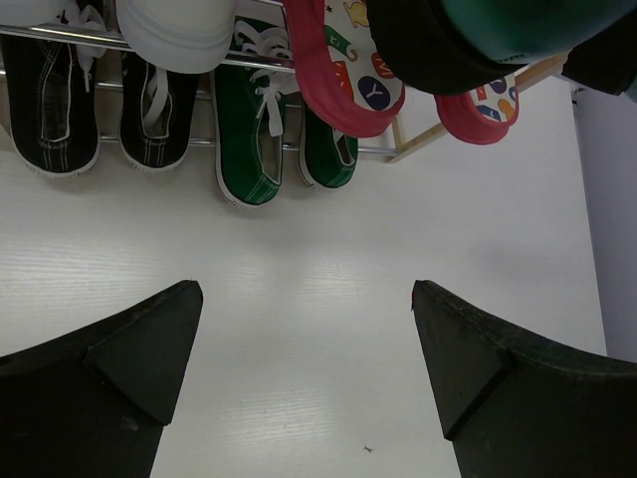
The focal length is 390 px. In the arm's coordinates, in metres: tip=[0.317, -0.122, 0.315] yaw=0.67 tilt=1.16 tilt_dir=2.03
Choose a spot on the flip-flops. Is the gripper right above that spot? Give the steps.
Flip-flops: pixel (343, 85)
Going straight down, the gripper lands at: (194, 317)
Offset right in the image ~ 0.059 m
Offset up in the image ~ 0.150 m
Image right, in the arm's axes = (cos(yaw), sin(yaw)) = (cos(0.67), sin(0.67)) = (0.784, 0.621)
Image up, in the arm's axes = (-sin(yaw), cos(yaw)) = (-0.621, 0.784)
Move = offset right * image right + offset up * image up = 0.059 * (0.784, 0.621) + 0.150 * (-0.621, 0.784) = (-0.047, 0.154) m
Goal = tip + move = (0.317, -0.122) + (-0.047, 0.154) = (0.270, 0.032) m
Distance to move = sqrt((-0.047)**2 + 0.154**2) = 0.161 m
Lined up (within 0.02 m)? 0.161 >= 0.02, so no
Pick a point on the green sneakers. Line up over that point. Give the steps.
Green sneakers: pixel (249, 139)
Going straight down, the gripper lands at: (194, 317)
Offset right in the image ~ 0.031 m
Offset up in the image ~ 0.172 m
Image right, in the arm's axes = (cos(yaw), sin(yaw)) = (cos(0.67), sin(0.67)) = (0.784, 0.621)
Image up, in the arm's axes = (-sin(yaw), cos(yaw)) = (-0.621, 0.784)
Move = offset right * image right + offset up * image up = 0.031 * (0.784, 0.621) + 0.172 * (-0.621, 0.784) = (-0.083, 0.154) m
Goal = tip + move = (0.317, -0.122) + (-0.083, 0.154) = (0.234, 0.032) m
Distance to move = sqrt((-0.083)**2 + 0.154**2) = 0.175 m
Lined up to begin with (within 0.02 m)? 0.175 >= 0.02, so no
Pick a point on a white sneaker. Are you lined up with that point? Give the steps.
White sneaker: pixel (179, 30)
Going straight down, the gripper lands at: (194, 317)
Offset right in the image ~ -0.050 m
Offset up in the image ~ 0.156 m
Image right, in the arm's axes = (cos(yaw), sin(yaw)) = (cos(0.67), sin(0.67)) = (0.784, 0.621)
Image up, in the arm's axes = (-sin(yaw), cos(yaw)) = (-0.621, 0.784)
Move = offset right * image right + offset up * image up = -0.050 * (0.784, 0.621) + 0.156 * (-0.621, 0.784) = (-0.136, 0.091) m
Goal = tip + move = (0.317, -0.122) + (-0.136, 0.091) = (0.181, -0.031) m
Distance to move = sqrt((-0.136)**2 + 0.091**2) = 0.164 m
Lined up (within 0.02 m)? 0.164 >= 0.02, so no
